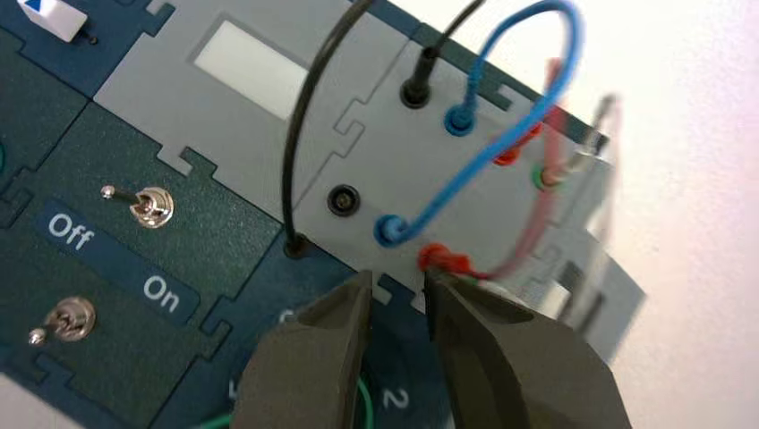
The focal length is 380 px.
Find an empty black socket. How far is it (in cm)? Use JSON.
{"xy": [342, 198], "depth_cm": 15.9}
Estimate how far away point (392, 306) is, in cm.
15.7
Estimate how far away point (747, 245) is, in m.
0.255
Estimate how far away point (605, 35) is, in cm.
26.5
